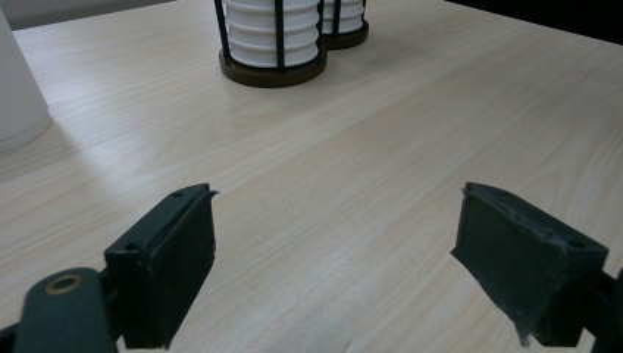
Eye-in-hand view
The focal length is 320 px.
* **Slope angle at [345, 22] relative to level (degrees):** 89
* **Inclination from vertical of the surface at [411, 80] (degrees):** 90
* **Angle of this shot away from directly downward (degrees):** 47
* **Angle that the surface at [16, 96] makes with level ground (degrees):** 83
